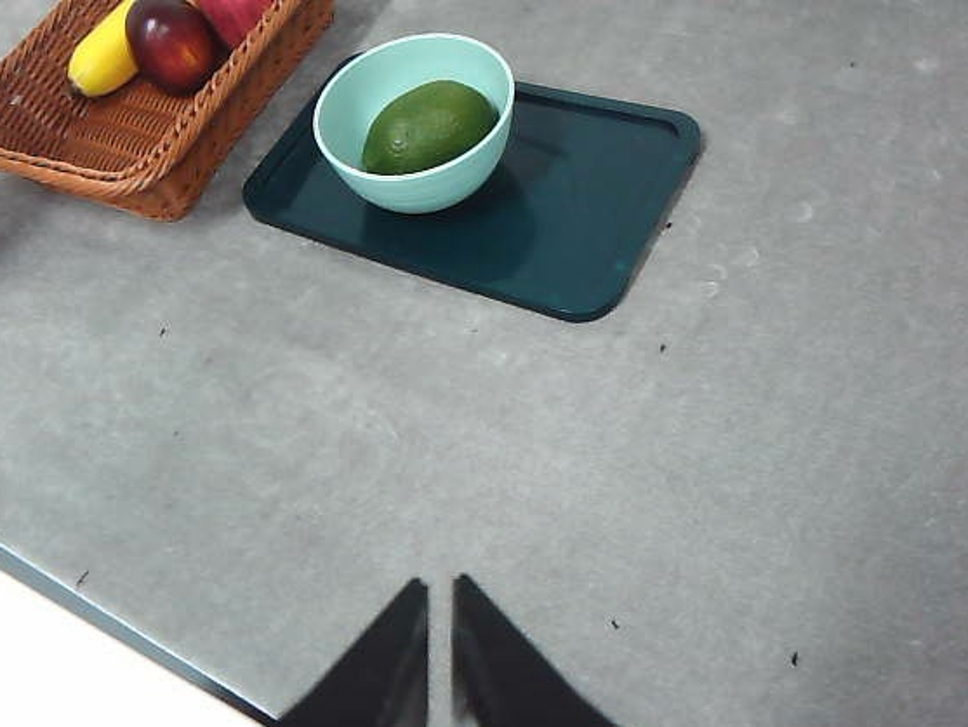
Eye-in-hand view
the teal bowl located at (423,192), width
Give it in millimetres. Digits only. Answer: 121
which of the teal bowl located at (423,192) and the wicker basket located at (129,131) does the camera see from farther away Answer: wicker basket
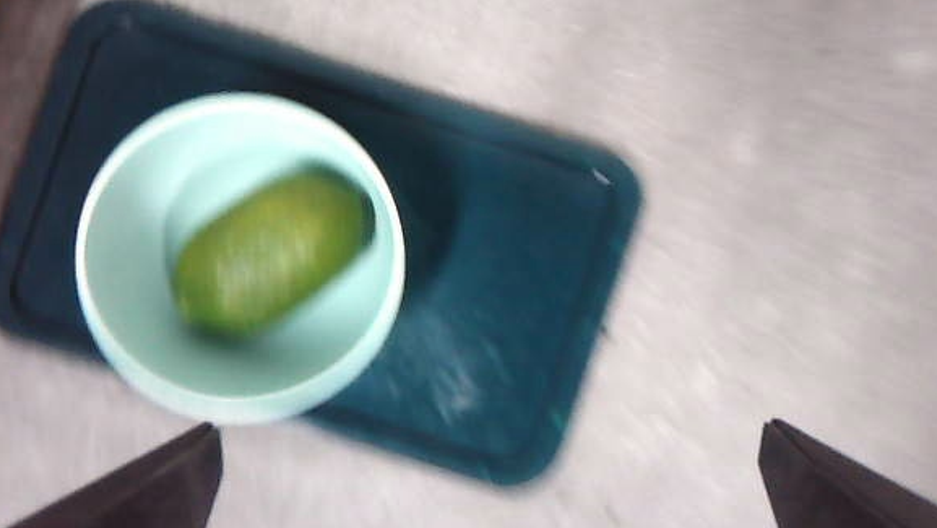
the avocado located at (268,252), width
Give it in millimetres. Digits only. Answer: 45
